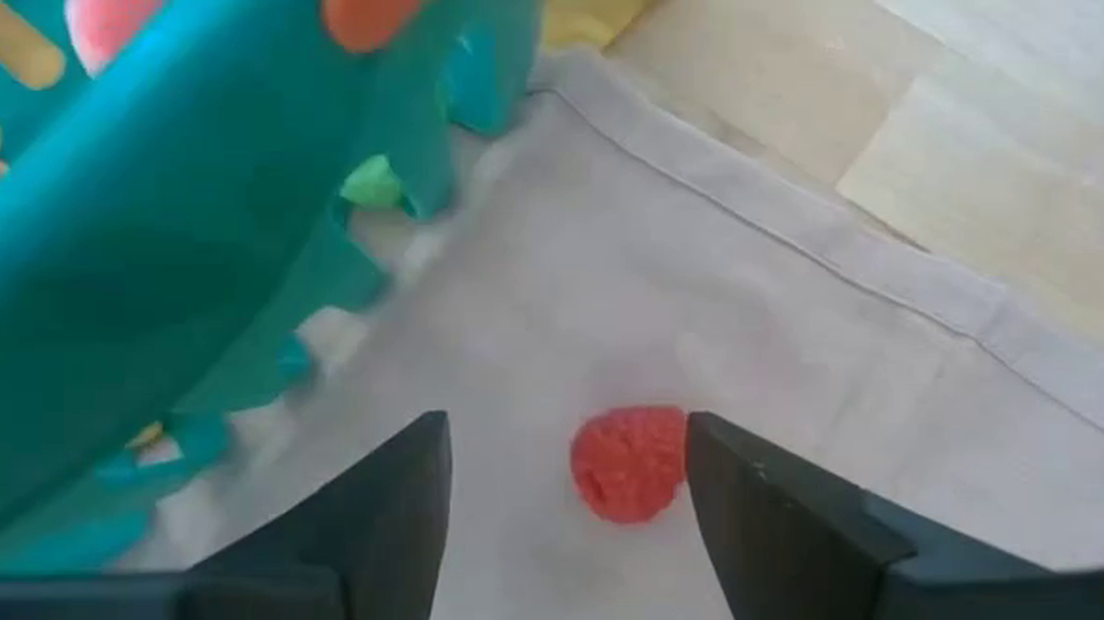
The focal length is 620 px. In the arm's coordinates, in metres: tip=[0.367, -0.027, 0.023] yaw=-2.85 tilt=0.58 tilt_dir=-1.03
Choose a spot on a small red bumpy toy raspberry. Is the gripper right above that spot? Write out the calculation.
Small red bumpy toy raspberry: at (630, 464)
Where the gripper would land: (593, 449)
Error right in the picture ~ 0.008 m
Error up in the picture ~ -0.004 m
Picture right, in the arm's axes = (cos(yaw), sin(yaw)) = (cos(-2.85), sin(-2.85)) = (-0.958, -0.287)
Picture up, in the arm's axes = (-sin(yaw), cos(yaw)) = (0.287, -0.958)
Move = error right * picture right + error up * picture up = 0.008 * (-0.958, -0.287) + (-0.004) * (0.287, -0.958) = (-0.009, 0.002) m
New position = tip + move = (0.367, -0.027) + (-0.009, 0.002) = (0.358, -0.025) m
Length of the move = sqrt((-0.009)**2 + 0.002**2) = 0.009 m
Lined up (within 0.02 m)? 0.009 < 0.02, so yes
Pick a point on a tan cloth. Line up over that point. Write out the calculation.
Tan cloth: at (791, 284)
Where the gripper would land: (593, 449)
Error right in the picture ~ 0.047 m
Error up in the picture ~ 0.037 m
Picture right, in the arm's axes = (cos(yaw), sin(yaw)) = (cos(-2.85), sin(-2.85)) = (-0.958, -0.287)
Picture up, in the arm's axes = (-sin(yaw), cos(yaw)) = (0.287, -0.958)
Move = error right * picture right + error up * picture up = 0.047 * (-0.958, -0.287) + 0.037 * (0.287, -0.958) = (-0.034, -0.049) m
New position = tip + move = (0.367, -0.027) + (-0.034, -0.049) = (0.333, -0.076) m
Length of the move = sqrt((-0.034)**2 + (-0.049)**2) = 0.060 m
Lined up already (within 0.02 m)? 0.060 >= 0.02, so no
